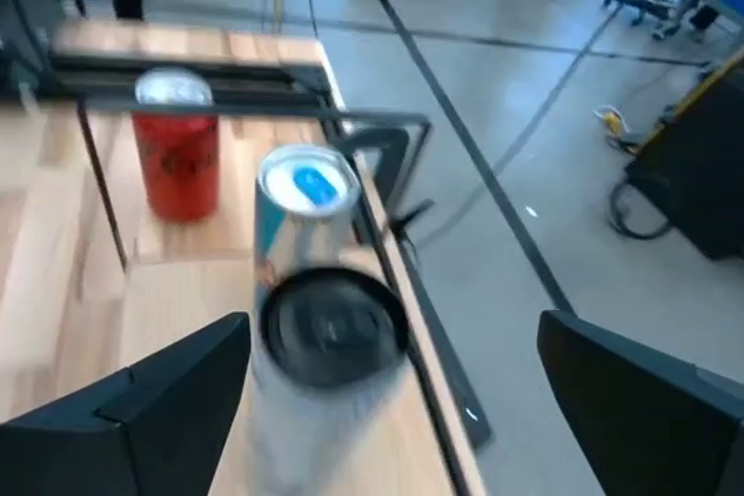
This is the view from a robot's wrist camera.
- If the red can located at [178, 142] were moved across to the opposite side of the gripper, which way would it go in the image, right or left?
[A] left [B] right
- [B] right
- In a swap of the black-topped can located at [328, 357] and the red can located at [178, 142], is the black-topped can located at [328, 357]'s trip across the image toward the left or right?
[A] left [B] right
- [A] left
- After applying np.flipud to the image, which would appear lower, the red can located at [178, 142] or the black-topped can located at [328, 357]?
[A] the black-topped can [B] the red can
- [B] the red can
